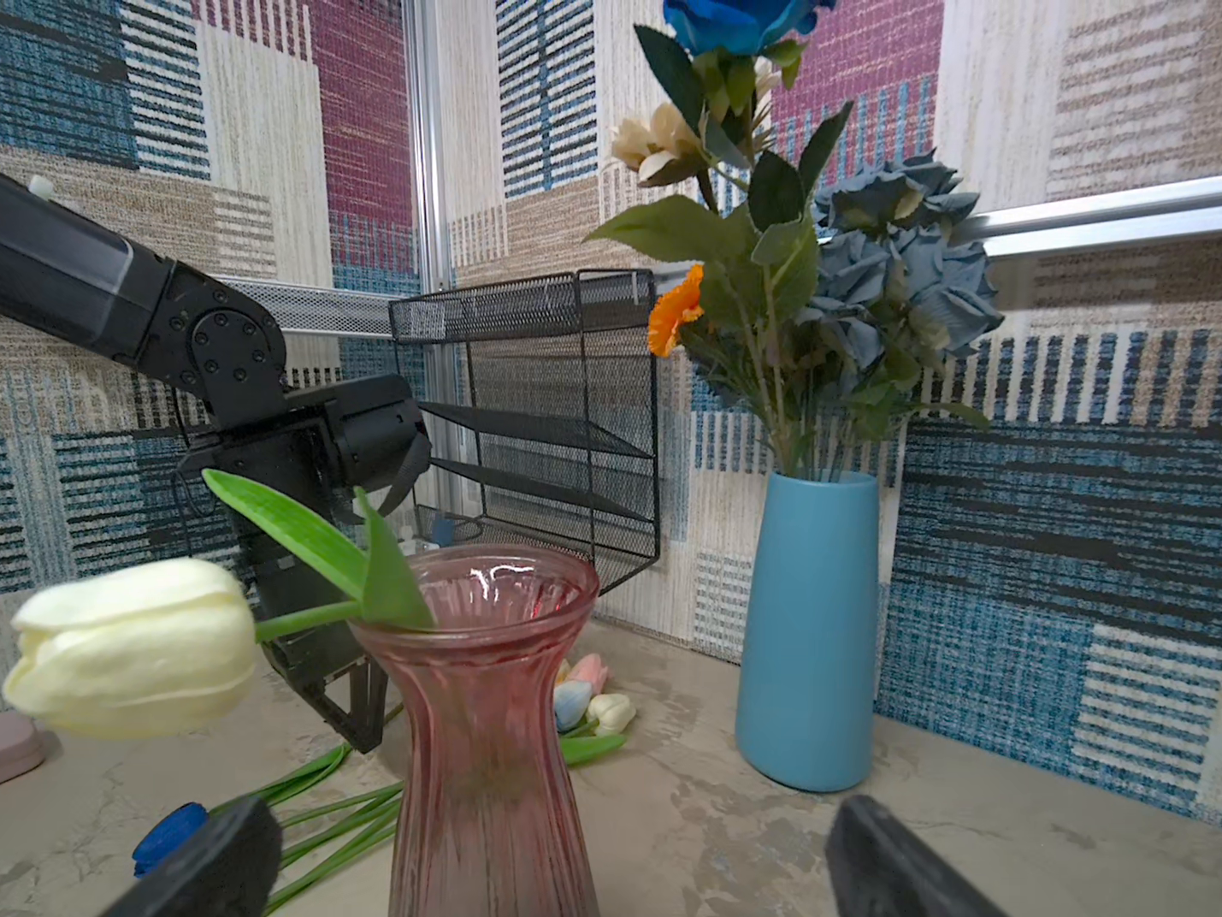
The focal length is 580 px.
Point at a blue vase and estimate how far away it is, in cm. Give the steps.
Position in the image: (810, 629)
Opposite edges: (800, 789), (816, 481)
Apparent size = √((816 - 800)² + (789 - 481)²) = 308 px
Real size ≈ 21.2 cm
Distance from the camera = focal length · real size / apparent size = 580 · 21.2 / 308 = 39.9 cm
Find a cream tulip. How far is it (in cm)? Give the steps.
Position in the image: (137, 643)
Opposite edges: (117, 571), (138, 737)
Apparent size = √((138 - 117)² + (737 - 571)²) = 167 px
Real size ≈ 3.3 cm
Distance from the camera = focal length · real size / apparent size = 580 · 3.3 / 167 = 11.5 cm
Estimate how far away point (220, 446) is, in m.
0.326
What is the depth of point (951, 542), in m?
0.507
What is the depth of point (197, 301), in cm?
29.9
